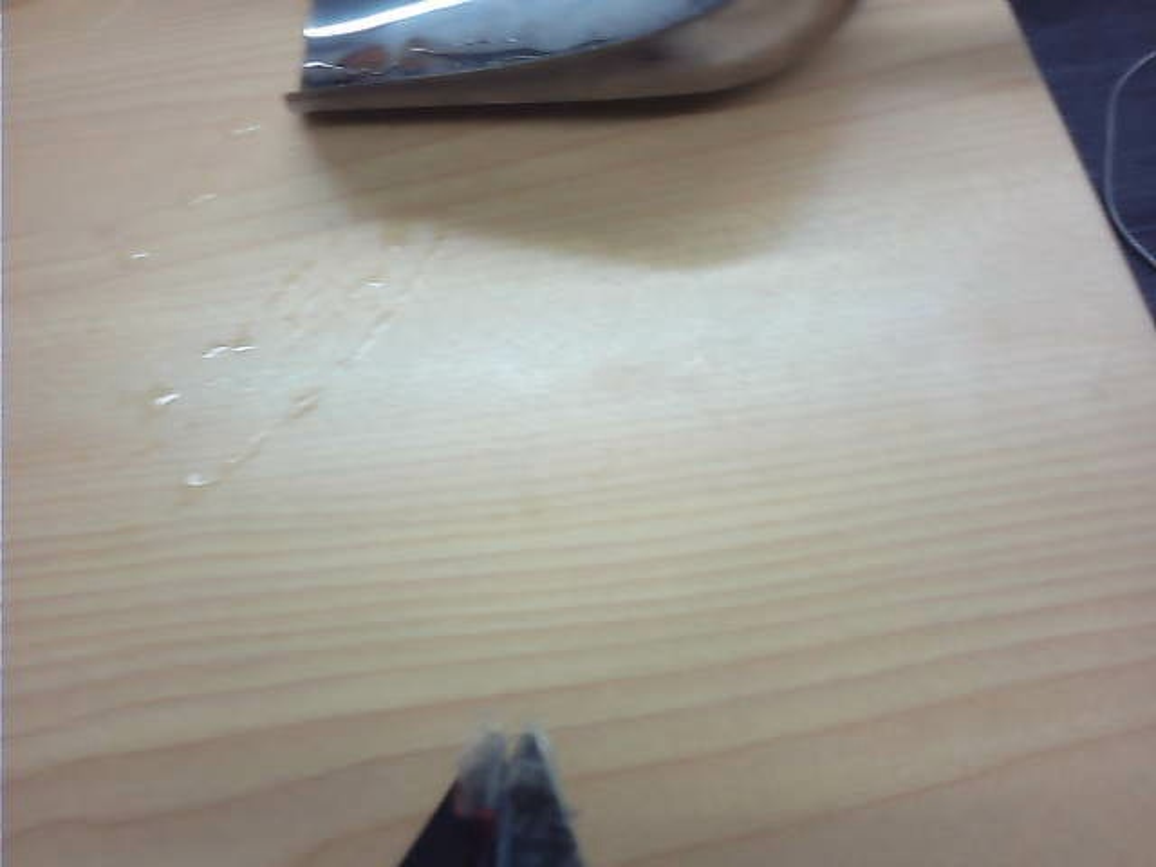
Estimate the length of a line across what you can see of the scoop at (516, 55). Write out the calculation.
Actual span ≈ 13.0 cm
Edge pixels: (306, 55), (802, 55)
Apparent span = 802 - 306 = 496 px
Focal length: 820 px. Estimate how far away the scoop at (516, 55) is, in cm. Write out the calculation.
Distance from the camera = focal length · actual span / apparent span = 820 · 13.0 / 496 = 21.5 cm
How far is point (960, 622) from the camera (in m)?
0.151
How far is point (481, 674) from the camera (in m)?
0.157
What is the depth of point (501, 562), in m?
0.166
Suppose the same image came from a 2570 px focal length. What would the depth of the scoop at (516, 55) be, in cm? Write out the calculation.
Distance from the camera = focal length · actual span / apparent span = 2570 · 13.0 / 496 = 67.4 cm
